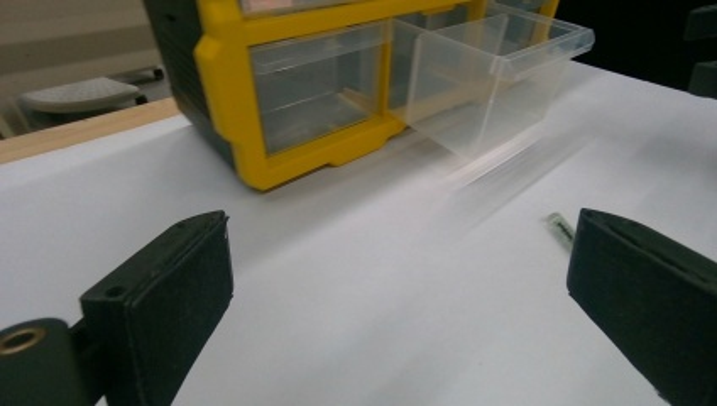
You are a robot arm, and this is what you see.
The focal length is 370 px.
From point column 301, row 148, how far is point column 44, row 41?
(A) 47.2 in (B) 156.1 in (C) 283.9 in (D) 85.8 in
(A) 47.2 in
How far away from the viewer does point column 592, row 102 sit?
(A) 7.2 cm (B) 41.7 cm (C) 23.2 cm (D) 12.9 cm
(B) 41.7 cm
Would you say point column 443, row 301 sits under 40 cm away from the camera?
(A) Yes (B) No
(A) Yes
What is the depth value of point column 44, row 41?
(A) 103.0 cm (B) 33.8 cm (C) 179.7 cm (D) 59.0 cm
(A) 103.0 cm
